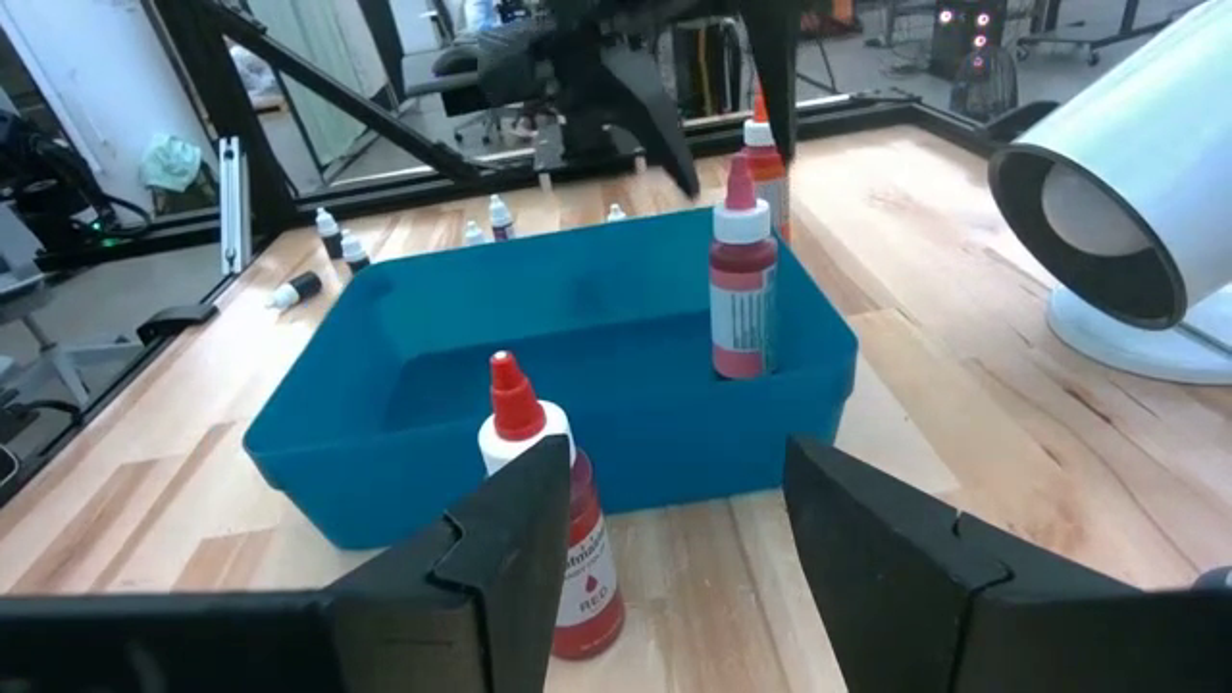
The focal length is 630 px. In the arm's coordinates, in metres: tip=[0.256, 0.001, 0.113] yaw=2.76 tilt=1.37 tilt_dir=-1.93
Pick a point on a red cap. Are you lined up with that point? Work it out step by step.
Red cap: at (514, 401)
Where the gripper would land, going straight down: below the picture
Error right in the picture ≈ -0.040 m
Error up in the picture ≈ 0.053 m
Picture right, in the arm's axes = (cos(yaw), sin(yaw)) = (cos(2.76), sin(2.76)) = (-0.928, 0.372)
Picture up, in the arm's axes = (-sin(yaw), cos(yaw)) = (-0.372, -0.928)
Move = error right × picture right + error up × picture up = -0.040 × (-0.928, 0.372) + 0.053 × (-0.372, -0.928) = (0.017, -0.064) m
Target = tip + move = (0.256, 0.001) + (0.017, -0.064) = (0.273, -0.063) m
Length of the move = √(0.017² + (-0.064)²) = 0.066 m
Lined up (within 0.02 m)? 0.066 ≥ 0.02, so no
